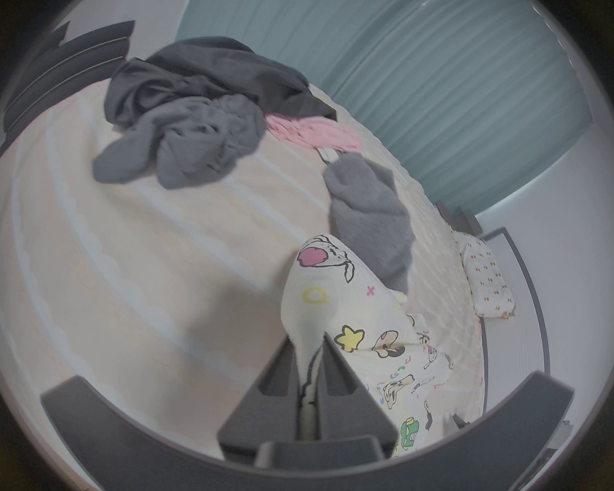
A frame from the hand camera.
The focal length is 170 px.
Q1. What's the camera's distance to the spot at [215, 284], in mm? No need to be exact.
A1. around 128 mm

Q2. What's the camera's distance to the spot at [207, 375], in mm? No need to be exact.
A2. around 93 mm

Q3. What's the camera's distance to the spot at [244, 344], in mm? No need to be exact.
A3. around 119 mm

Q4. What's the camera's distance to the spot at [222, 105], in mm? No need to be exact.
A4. around 165 mm

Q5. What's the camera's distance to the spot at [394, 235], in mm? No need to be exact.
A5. around 177 mm

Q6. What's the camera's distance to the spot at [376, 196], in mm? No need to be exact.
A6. around 224 mm

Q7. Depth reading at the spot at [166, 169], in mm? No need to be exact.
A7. around 124 mm

